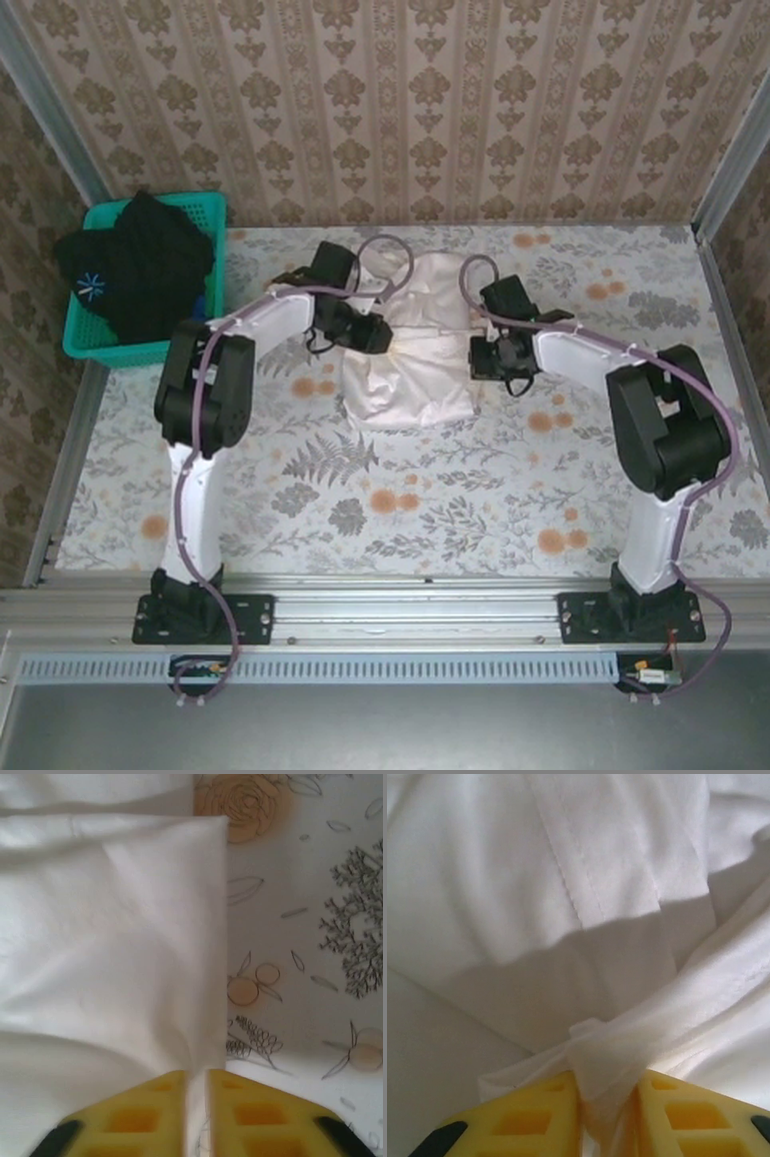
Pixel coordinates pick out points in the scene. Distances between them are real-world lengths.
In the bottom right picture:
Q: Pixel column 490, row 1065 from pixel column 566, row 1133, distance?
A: approximately 5.2cm
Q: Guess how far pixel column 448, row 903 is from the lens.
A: approximately 10.4cm
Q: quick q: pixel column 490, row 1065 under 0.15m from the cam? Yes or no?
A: yes
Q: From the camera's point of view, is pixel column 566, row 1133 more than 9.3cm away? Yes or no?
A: no
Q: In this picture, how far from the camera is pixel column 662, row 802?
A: approximately 12.6cm
